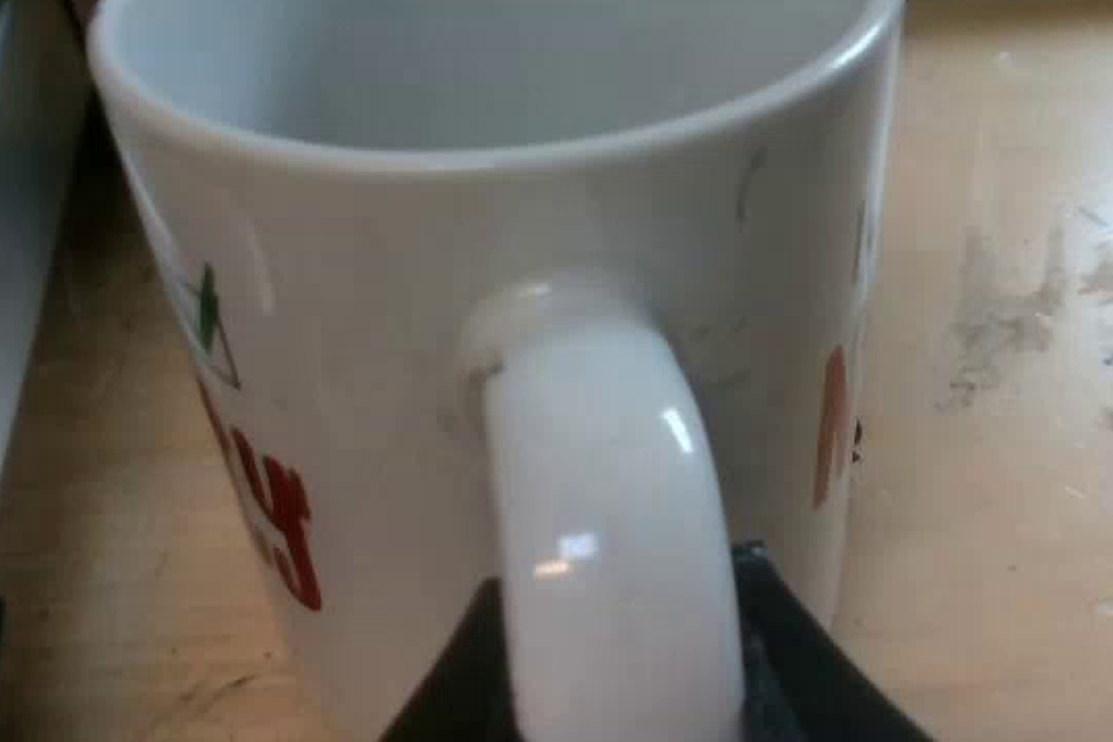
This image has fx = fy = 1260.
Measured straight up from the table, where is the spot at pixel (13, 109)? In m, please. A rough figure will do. 0.05
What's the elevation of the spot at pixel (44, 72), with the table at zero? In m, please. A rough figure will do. 0.04
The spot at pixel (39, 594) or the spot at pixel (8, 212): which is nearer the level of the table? spot at pixel (39, 594)
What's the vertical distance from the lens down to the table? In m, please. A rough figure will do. 0.17
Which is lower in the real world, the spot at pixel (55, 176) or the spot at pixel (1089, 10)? spot at pixel (1089, 10)
